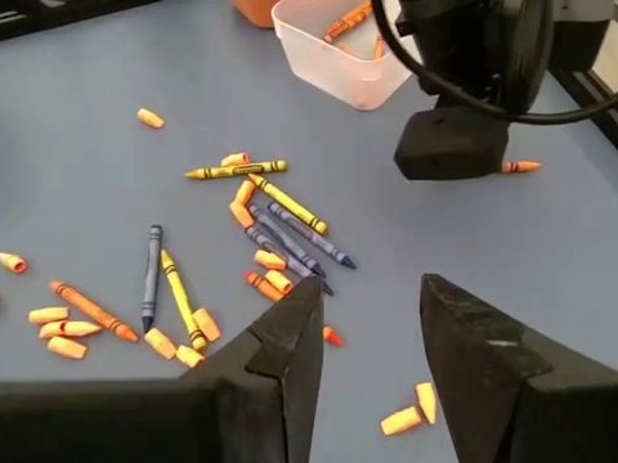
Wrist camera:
**Question:** Quick one: fingertip distance to the blue crayon at pixel <276, 207> (cm)? Number only.
**Answer:** 25.6

**Question:** How far should the hand move laterally to line up with the yellow crayon at pixel <310, 219> (cm)? Number only. Positive means right.
**Answer:** -2.8

**Question:** What's the distance from the claw tips to the orange crayon at pixel <62, 288> (cm)? Number only.
**Answer:** 31.9

**Question:** Report the distance the yellow crayon at pixel <310, 219> lies ahead of the fingertips along the gripper's heading. In cm, please. Number only.
**Answer:** 23.2

